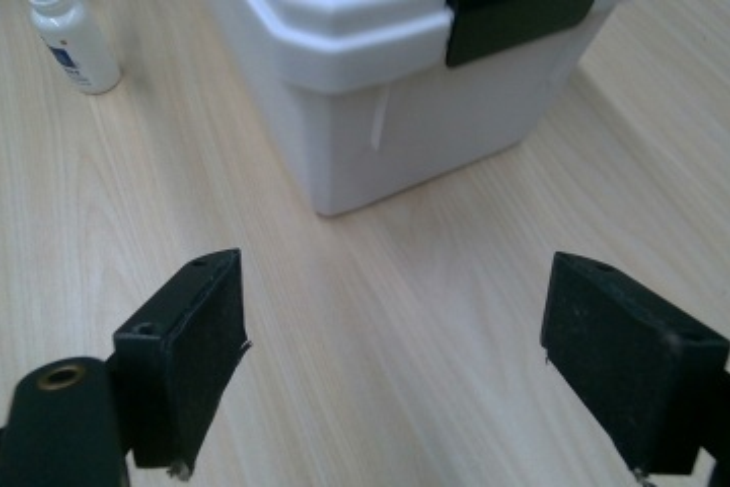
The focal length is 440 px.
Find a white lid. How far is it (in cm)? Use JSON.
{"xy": [351, 45], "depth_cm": 13.6}
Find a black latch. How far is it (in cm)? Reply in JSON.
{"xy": [495, 25], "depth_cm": 15.1}
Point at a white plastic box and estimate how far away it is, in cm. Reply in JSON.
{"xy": [382, 116], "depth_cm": 18.0}
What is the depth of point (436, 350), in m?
0.232
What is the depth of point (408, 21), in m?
0.139
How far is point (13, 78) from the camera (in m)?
0.296
